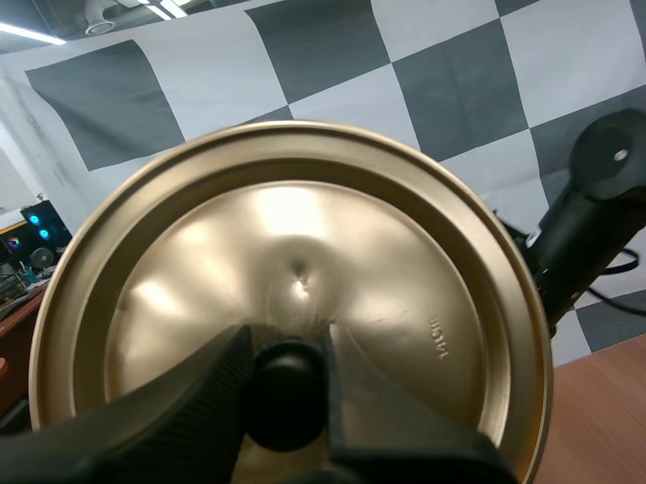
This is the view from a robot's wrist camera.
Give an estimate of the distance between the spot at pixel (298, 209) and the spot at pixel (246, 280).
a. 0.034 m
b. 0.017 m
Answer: a
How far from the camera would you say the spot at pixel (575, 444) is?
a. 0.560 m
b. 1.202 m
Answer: a
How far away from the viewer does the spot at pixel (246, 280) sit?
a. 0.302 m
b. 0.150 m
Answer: b
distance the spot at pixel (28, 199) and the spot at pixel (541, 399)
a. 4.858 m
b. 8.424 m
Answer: a
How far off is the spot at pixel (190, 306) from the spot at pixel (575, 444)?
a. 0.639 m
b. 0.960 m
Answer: a
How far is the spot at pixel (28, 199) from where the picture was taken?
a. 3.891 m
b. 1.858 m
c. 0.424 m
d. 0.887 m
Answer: a
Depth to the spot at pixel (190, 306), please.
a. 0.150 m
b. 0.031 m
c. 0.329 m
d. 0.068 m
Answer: a
